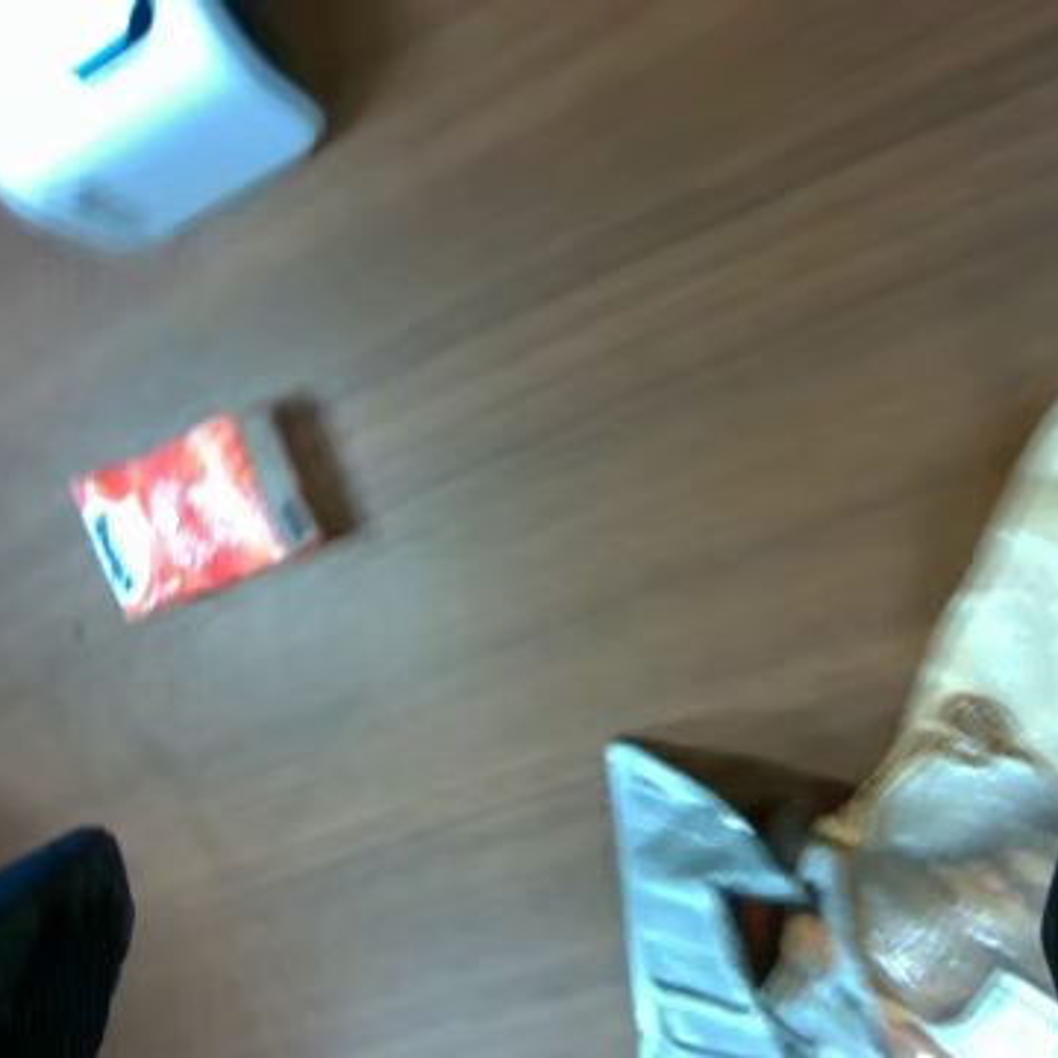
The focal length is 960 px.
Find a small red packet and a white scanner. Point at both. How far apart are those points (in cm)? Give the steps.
Small red packet: at (174, 509), depth ≈ 31.5 cm
White scanner: at (121, 113), depth ≈ 26.3 cm
Difference across the image ≈ 11.0 cm
Depth difference = 31.5 - 26.3 = 5.2 cm
Distance = √(difference across the image² + depth difference²) = √(11.0² + 5.2²) = 12.2 cm
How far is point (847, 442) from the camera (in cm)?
29.5
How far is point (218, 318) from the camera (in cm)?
33.3
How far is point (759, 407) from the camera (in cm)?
29.9
